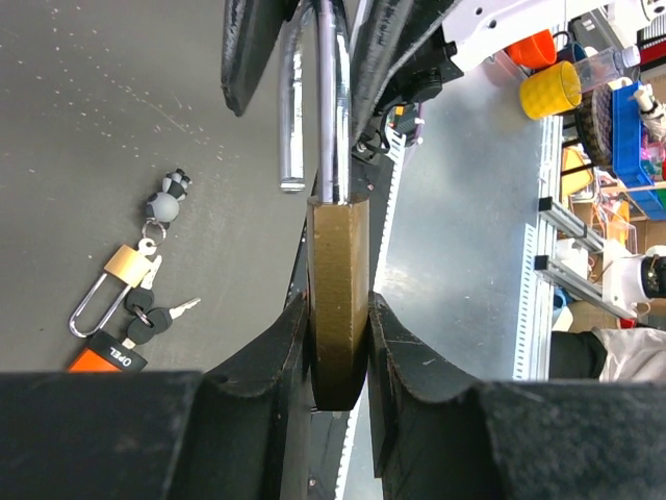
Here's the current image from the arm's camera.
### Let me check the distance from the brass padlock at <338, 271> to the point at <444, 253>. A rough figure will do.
0.55 m

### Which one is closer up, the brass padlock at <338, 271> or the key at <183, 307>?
the brass padlock

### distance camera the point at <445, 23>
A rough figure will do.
0.41 m

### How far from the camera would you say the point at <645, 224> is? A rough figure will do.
2.73 m

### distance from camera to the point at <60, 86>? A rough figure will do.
0.34 m

